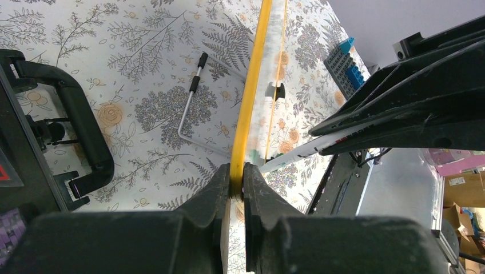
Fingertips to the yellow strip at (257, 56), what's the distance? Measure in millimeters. 67
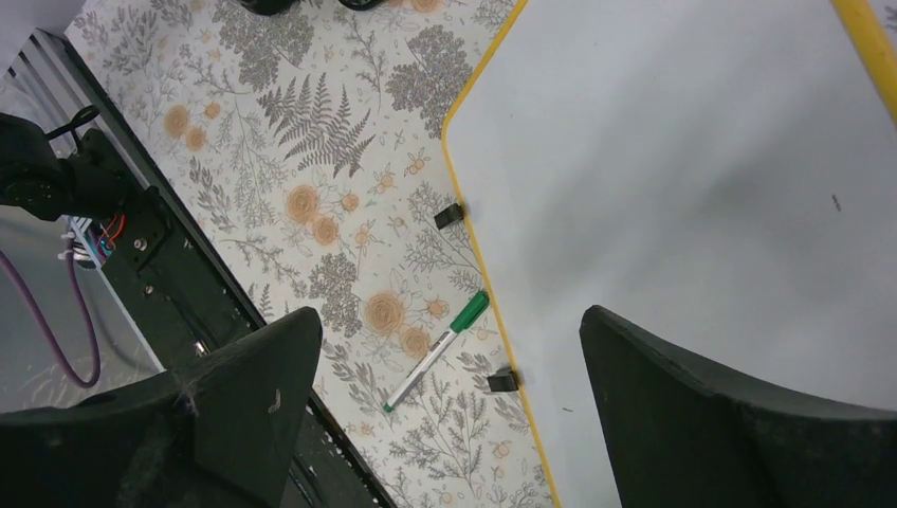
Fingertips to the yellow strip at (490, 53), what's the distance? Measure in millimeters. 224
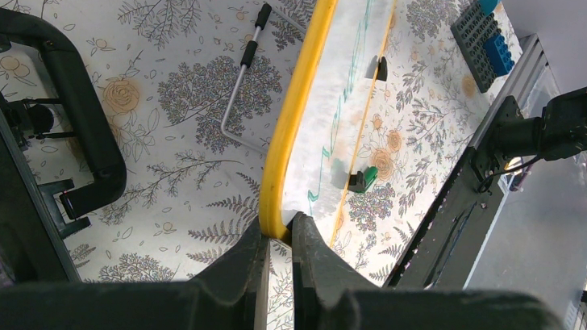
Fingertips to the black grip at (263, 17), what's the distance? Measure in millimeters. 281
